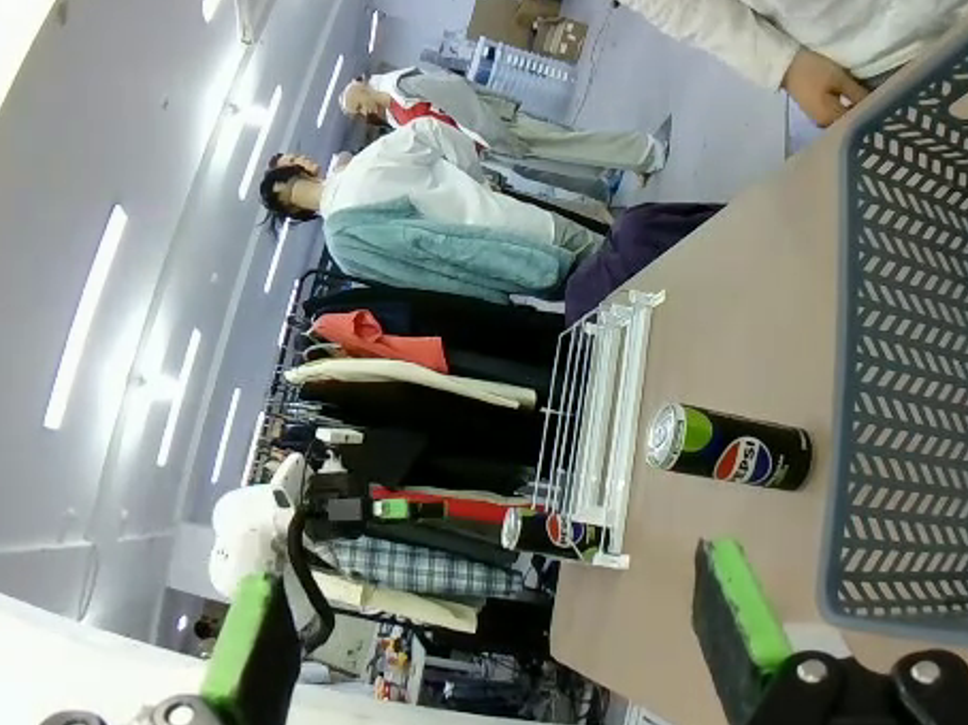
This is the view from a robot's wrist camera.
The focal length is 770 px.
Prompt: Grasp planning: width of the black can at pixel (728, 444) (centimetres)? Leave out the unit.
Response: 5.4

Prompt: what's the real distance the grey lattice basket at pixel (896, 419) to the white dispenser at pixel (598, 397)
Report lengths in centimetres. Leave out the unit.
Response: 75.5

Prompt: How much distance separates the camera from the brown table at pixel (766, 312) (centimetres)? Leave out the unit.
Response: 75.4

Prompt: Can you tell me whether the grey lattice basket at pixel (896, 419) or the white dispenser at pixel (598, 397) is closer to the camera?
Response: grey lattice basket

